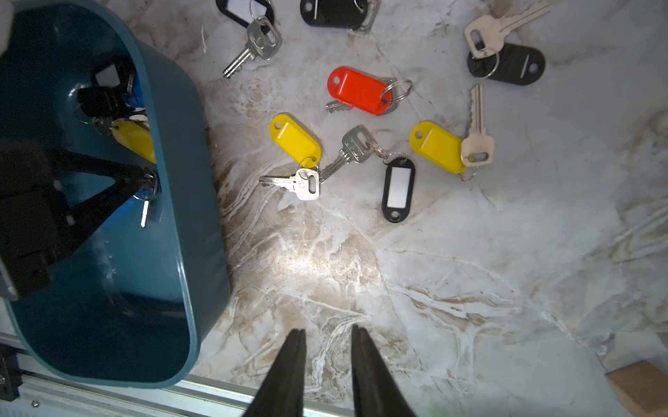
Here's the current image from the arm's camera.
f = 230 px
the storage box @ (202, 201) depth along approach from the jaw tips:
9.8 centimeters
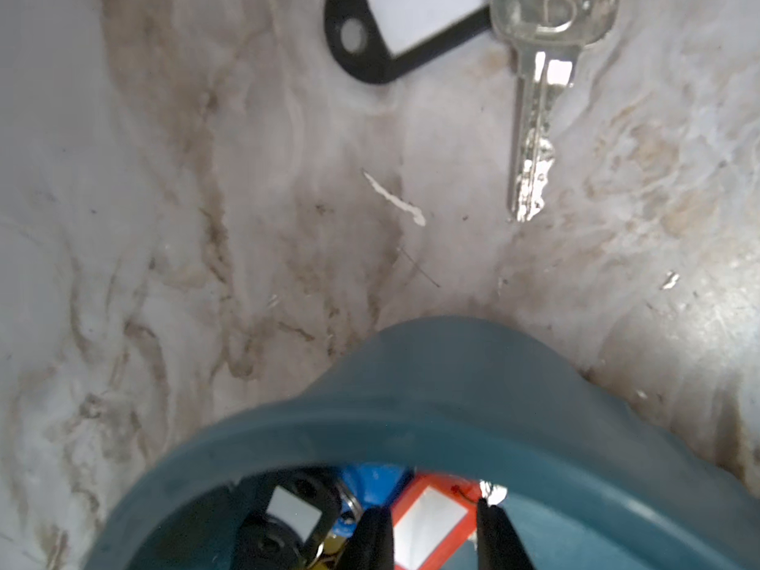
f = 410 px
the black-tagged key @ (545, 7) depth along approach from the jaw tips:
3.6 centimeters
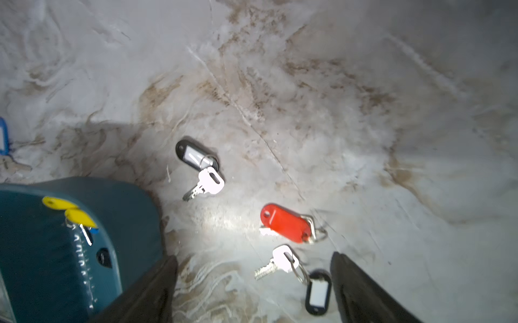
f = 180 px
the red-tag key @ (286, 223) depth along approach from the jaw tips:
6.5 centimeters
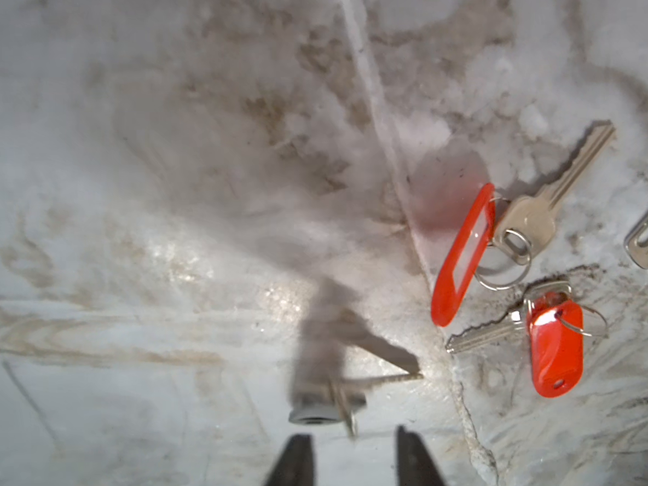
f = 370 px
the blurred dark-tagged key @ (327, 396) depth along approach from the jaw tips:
4.4 centimeters
